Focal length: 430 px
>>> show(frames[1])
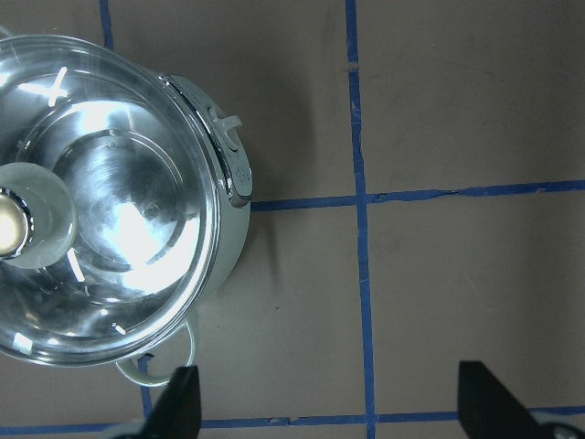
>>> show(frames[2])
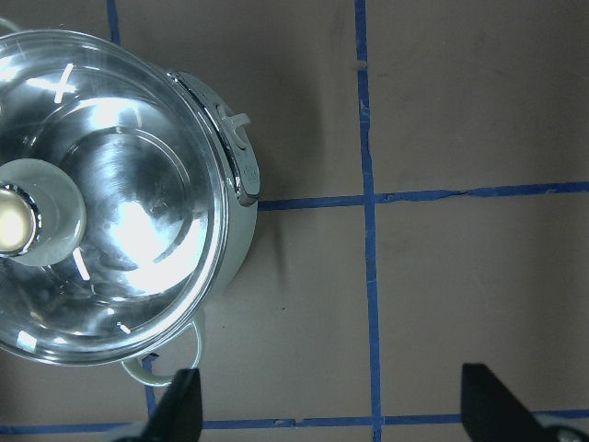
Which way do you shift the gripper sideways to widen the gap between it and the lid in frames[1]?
right

